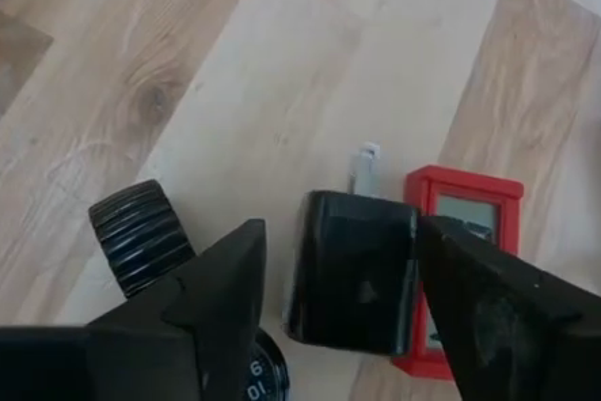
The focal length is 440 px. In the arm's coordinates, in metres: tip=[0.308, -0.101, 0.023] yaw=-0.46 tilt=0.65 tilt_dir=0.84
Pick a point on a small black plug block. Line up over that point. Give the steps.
Small black plug block: pixel (352, 271)
Where the gripper would land: (342, 238)
Gap right in the picture ≈ 0.002 m
Gap up in the picture ≈ -0.009 m
Picture right, in the arm's axes = (cos(yaw), sin(yaw)) = (cos(-0.46), sin(-0.46)) = (0.896, -0.444)
Picture up, in the arm's axes = (-sin(yaw), cos(yaw)) = (0.444, 0.896)
Move = gap right · picture right + gap up · picture up = 0.002 · (0.896, -0.444) + (-0.009) · (0.444, 0.896) = (-0.002, -0.009) m
Target = tip + move = (0.308, -0.101) + (-0.002, -0.009) = (0.306, -0.110) m
Distance to move = √((-0.002)² + (-0.009)²) = 0.009 m
Lined up already (within 0.02 m)? 0.009 < 0.02, so yes
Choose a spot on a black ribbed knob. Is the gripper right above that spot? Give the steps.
Black ribbed knob: pixel (143, 231)
Where the gripper would land: (342, 238)
Gap right in the picture ≈ -0.049 m
Gap up in the picture ≈ 0.000 m
Picture right, in the arm's axes = (cos(yaw), sin(yaw)) = (cos(-0.46), sin(-0.46)) = (0.896, -0.444)
Picture up, in the arm's axes = (-sin(yaw), cos(yaw)) = (0.444, 0.896)
Move = gap right · picture right + gap up · picture up = -0.049 · (0.896, -0.444) + 0.000 · (0.444, 0.896) = (-0.044, 0.022) m
Target = tip + move = (0.308, -0.101) + (-0.044, 0.022) = (0.264, -0.079) m
Distance to move = √((-0.044)² + 0.022²) = 0.049 m
Lined up (within 0.02 m)? 0.049 ≥ 0.02, so no
